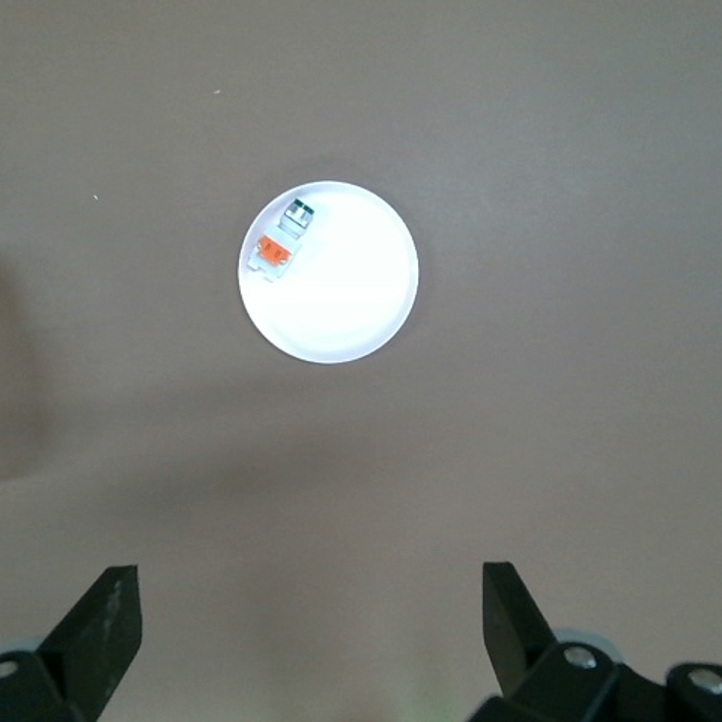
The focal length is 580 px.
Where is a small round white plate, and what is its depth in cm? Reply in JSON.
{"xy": [343, 297], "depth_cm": 61.4}
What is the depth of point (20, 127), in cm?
59.8
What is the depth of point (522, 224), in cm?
60.0
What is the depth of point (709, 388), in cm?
61.9
